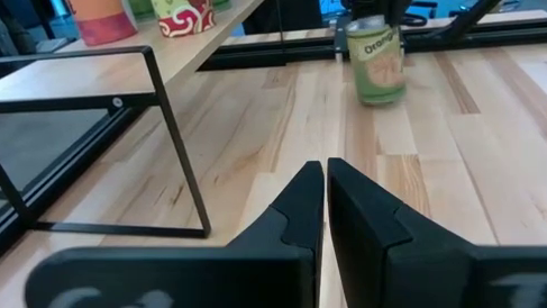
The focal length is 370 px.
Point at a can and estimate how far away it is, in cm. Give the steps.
Position in the image: (377, 64)
Edge pixels: (369, 16), (385, 104)
Size in the image = sqrt((385 - 369)^2 + (104 - 16)^2) = 89 px
Physical size ≈ 11.8 cm
Distance from the camera = focal length * physical size / size in the image = 370 * 11.8 / 89 = 49.1 cm
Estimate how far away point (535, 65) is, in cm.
53.7
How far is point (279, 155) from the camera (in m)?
0.43
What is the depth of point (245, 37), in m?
0.79
